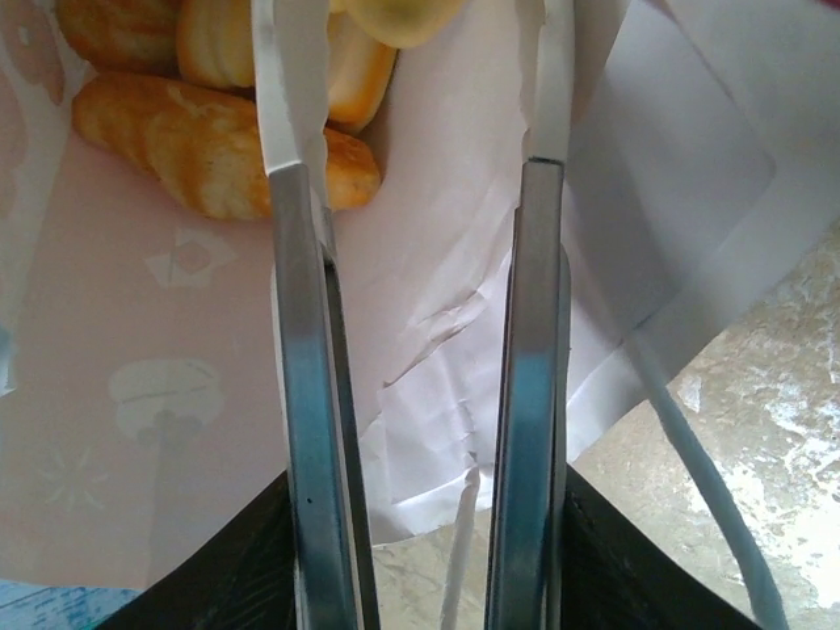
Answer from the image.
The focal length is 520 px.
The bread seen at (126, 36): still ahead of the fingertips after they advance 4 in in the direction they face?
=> yes
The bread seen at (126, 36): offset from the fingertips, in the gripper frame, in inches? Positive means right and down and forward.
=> -5.0, -3.0, 6.8
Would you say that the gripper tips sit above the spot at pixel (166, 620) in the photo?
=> yes
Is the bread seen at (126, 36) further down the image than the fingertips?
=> no
